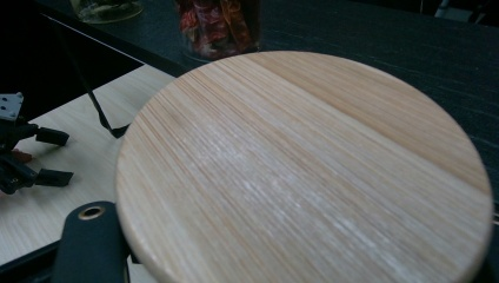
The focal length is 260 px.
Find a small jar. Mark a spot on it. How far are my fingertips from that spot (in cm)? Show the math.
Where the fingertips would meet: pixel (269, 161), depth ≈ 11.2 cm
Small jar: pixel (219, 25), depth ≈ 16.4 cm
Forward = object depth − fingertip depth = 16.4 − 11.2 = 5.2 cm
Right of the fingertips ≈ -2.8 cm
Down from the fingertips ≈ -8.4 cm
Distance = √(forward² + right² + down²) = √(5.2² + (-2.8)² + (-8.4)²) = 10.3 cm
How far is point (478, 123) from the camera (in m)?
0.131
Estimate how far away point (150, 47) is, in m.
0.201
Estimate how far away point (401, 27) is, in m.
0.220
